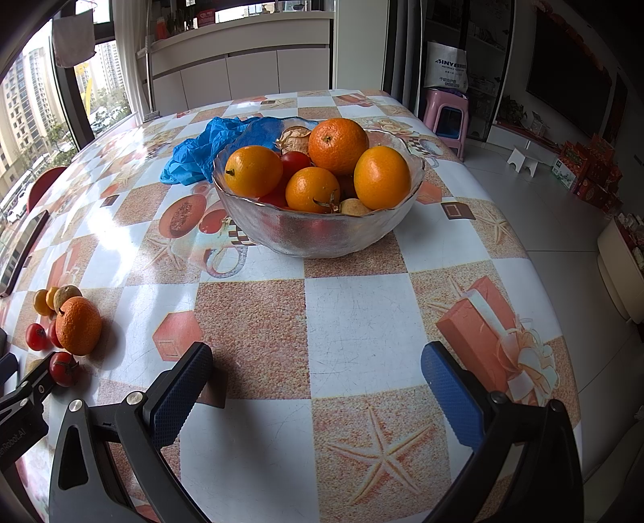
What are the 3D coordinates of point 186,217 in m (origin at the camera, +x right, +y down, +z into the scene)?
(-0.107, -0.046, 0.182)

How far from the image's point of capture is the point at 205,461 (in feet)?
0.274

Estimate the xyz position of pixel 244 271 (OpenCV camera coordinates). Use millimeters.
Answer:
(-45, -1, 149)

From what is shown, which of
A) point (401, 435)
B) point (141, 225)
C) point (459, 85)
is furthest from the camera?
point (459, 85)

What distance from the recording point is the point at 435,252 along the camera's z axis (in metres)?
0.158

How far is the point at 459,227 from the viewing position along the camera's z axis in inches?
6.74

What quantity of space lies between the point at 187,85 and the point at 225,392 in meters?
1.652

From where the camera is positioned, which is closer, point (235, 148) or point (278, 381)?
point (278, 381)

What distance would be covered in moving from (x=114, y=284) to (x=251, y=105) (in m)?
0.388

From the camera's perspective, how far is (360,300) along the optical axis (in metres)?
0.138

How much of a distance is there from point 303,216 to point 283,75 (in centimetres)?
148.2

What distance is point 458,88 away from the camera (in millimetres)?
1008

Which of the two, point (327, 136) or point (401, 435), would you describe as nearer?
point (401, 435)

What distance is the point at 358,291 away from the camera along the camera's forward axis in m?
0.141

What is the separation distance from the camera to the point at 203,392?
0.105 meters

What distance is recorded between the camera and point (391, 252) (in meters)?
0.159

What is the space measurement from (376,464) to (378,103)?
0.482 m
